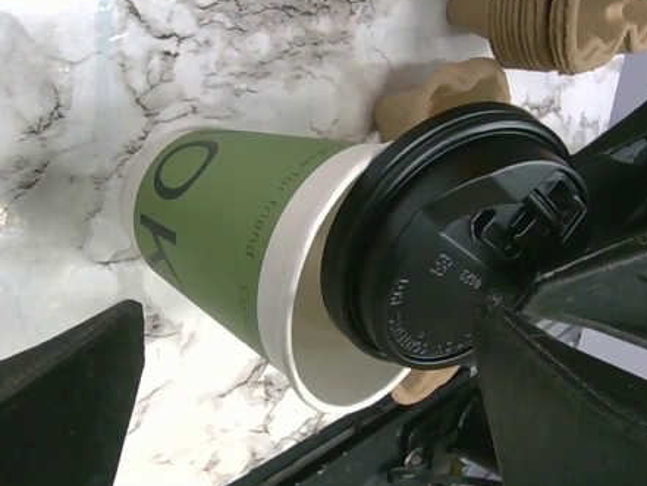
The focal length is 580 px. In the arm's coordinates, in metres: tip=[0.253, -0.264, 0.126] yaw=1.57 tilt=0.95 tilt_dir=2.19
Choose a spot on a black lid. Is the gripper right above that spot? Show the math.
Black lid: at (470, 203)
Where the gripper would land: (231, 281)
Error right in the picture: about 0.036 m
Error up in the picture: about 0.027 m
Picture right, in the arm's axes = (cos(yaw), sin(yaw)) = (cos(1.57), sin(1.57)) = (0.001, 1.000)
Picture up, in the arm's axes = (-sin(yaw), cos(yaw)) = (-1.000, 0.001)
Move = error right * picture right + error up * picture up = 0.036 * (0.001, 1.000) + 0.027 * (-1.000, 0.001) = (-0.027, 0.036) m
Target = tip + move = (0.253, -0.264) + (-0.027, 0.036) = (0.226, -0.228) m
Distance to move = sqrt((-0.027)^2 + 0.036^2) = 0.045 m
Lined up (within 0.02 m)? 0.045 >= 0.02, so no
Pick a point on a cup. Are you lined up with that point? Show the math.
Cup: at (229, 207)
Where the gripper would land: (231, 281)
Error right in the picture: about 0.006 m
Error up in the picture: about 0.020 m
Picture right, in the arm's axes = (cos(yaw), sin(yaw)) = (cos(1.57), sin(1.57)) = (0.001, 1.000)
Picture up, in the arm's axes = (-sin(yaw), cos(yaw)) = (-1.000, 0.001)
Move = error right * picture right + error up * picture up = 0.006 * (0.001, 1.000) + 0.020 * (-1.000, 0.001) = (-0.020, 0.006) m
Target = tip + move = (0.253, -0.264) + (-0.020, 0.006) = (0.233, -0.258) m
Distance to move = sqrt((-0.020)^2 + 0.006^2) = 0.021 m
Lined up (within 0.02 m)? 0.021 >= 0.02, so no
